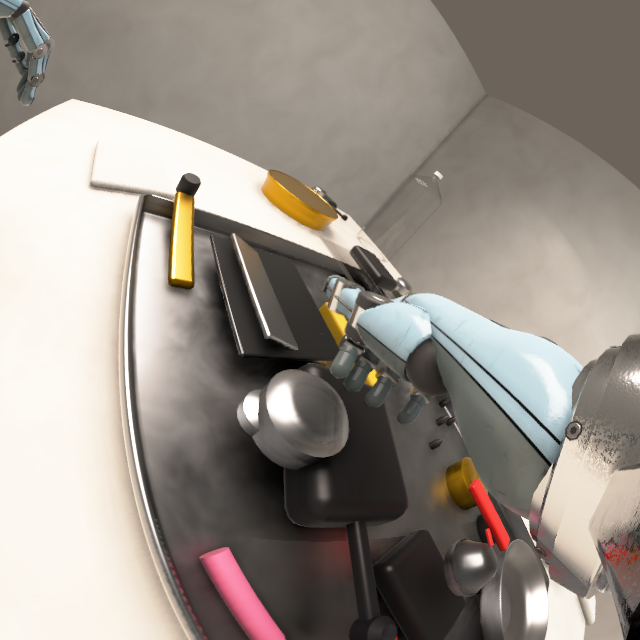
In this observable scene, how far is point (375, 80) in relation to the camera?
1645 mm

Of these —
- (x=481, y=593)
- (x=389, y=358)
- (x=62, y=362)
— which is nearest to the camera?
(x=389, y=358)

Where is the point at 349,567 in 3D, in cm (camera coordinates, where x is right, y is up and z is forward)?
(2.7, -22.3, 18.4)

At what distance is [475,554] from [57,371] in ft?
1.212

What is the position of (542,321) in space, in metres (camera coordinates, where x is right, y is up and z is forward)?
(1.643, -0.011, 1.632)

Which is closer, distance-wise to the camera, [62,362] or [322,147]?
[62,362]

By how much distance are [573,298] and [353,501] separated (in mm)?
2243

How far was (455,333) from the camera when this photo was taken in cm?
8.9

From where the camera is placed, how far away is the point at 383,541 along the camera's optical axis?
0.735 ft

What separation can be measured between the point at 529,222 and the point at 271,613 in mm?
2556

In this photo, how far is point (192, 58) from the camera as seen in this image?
109.3cm

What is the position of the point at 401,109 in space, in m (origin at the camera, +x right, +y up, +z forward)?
(0.717, 1.851, 1.927)

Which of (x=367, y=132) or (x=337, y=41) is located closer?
(x=337, y=41)

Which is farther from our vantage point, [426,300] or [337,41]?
[337,41]

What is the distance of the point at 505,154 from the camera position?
1.860m

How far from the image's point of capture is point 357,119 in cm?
190.5

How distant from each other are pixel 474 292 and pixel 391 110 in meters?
1.715

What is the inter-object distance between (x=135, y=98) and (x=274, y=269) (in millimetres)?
1891

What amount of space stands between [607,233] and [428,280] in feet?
5.441

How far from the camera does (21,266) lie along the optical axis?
0.541ft

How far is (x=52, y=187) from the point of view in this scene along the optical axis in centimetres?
24.3

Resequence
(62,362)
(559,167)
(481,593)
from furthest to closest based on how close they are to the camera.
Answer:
(559,167)
(481,593)
(62,362)

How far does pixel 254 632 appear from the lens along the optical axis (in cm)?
9.5
